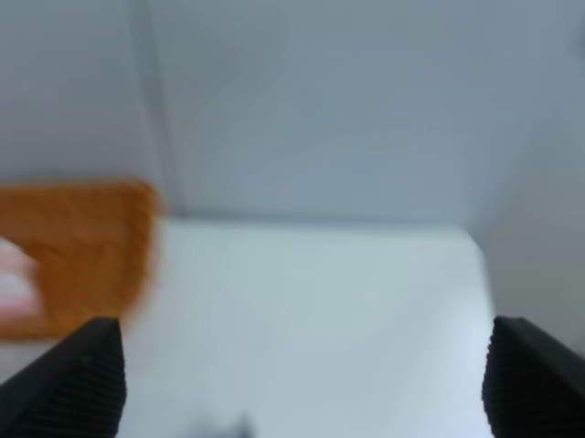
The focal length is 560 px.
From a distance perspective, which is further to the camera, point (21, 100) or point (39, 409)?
point (21, 100)

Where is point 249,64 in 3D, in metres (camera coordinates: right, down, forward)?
(-0.042, -0.148, 0.531)

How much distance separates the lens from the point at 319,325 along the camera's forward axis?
2.120ft

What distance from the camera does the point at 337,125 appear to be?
595mm

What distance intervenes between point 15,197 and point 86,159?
0.281 ft

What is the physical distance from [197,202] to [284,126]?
17.6 centimetres

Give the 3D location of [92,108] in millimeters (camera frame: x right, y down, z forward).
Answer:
(-209, -116, 581)

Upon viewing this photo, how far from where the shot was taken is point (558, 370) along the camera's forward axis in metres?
0.095

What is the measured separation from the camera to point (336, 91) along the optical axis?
0.556 meters

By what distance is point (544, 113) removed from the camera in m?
0.576

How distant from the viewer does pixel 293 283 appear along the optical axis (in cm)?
68.4

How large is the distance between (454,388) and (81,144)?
0.488m

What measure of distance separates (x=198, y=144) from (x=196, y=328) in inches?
8.23

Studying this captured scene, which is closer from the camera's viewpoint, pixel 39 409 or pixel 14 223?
pixel 39 409

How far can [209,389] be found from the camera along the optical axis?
58.7cm

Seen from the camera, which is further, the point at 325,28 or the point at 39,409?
the point at 325,28

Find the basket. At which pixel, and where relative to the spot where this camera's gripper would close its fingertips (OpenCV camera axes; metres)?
(78,255), offset (-0.261, 0.013, 0.550)

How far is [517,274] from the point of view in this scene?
82.9 centimetres
